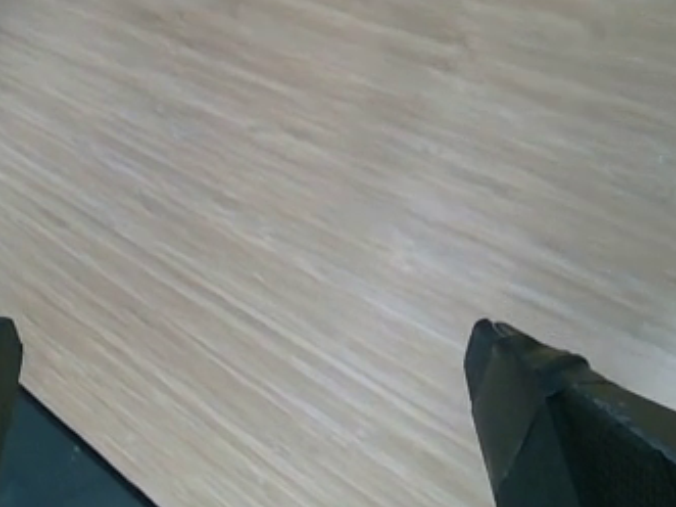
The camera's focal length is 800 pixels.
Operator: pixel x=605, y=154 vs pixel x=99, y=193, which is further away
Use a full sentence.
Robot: Of pixel x=605, y=154 and pixel x=99, y=193, the camera is farther from pixel x=99, y=193.
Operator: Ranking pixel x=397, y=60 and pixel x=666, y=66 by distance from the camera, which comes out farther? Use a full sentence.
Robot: In this photo, of pixel x=397, y=60 and pixel x=666, y=66, the more distant one is pixel x=397, y=60.
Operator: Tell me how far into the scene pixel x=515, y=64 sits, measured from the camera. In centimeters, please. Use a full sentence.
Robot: The depth at pixel x=515, y=64 is 33cm.
